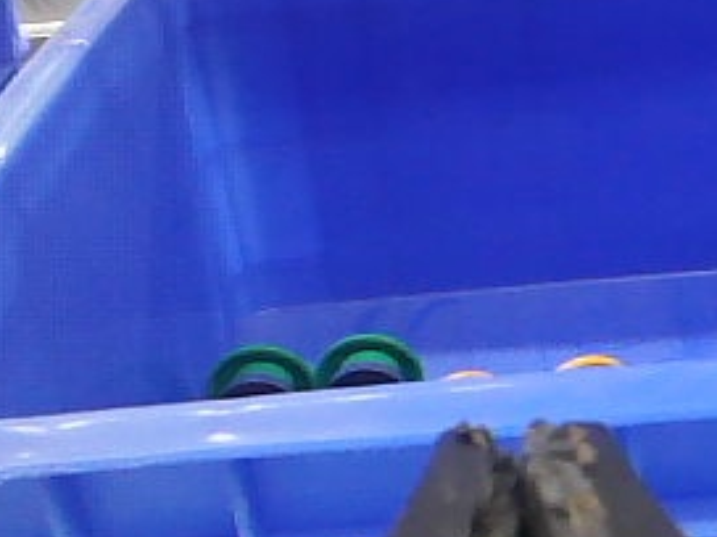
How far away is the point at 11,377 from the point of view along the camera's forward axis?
0.306 m

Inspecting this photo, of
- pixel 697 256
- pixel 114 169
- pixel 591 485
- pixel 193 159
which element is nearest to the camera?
pixel 591 485

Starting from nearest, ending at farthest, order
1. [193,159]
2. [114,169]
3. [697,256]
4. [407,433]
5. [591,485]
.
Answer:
[591,485]
[407,433]
[114,169]
[193,159]
[697,256]

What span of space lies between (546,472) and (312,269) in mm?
438

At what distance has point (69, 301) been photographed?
0.348m

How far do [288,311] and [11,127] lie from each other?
0.224m

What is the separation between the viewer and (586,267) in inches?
21.04

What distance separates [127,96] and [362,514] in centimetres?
23.5

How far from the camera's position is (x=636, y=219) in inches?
20.57

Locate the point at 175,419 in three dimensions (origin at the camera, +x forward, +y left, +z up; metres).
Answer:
(0.213, 0.029, -0.024)

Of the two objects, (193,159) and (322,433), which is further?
(193,159)

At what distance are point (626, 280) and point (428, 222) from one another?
8.7 cm

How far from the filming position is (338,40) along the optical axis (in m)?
0.492

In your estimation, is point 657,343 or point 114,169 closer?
point 114,169

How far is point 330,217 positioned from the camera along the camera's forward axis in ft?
1.734

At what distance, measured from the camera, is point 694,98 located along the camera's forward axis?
1.625 feet

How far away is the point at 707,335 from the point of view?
493 mm

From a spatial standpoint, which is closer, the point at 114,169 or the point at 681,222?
the point at 114,169

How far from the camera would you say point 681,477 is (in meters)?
0.213

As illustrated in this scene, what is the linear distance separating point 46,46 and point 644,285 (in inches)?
10.27

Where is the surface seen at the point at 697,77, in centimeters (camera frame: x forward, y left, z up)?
(49.1, -13.1, 7.4)

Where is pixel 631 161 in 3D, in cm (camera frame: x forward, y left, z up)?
(51.0, -10.9, 4.3)

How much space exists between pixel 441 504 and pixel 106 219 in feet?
0.977
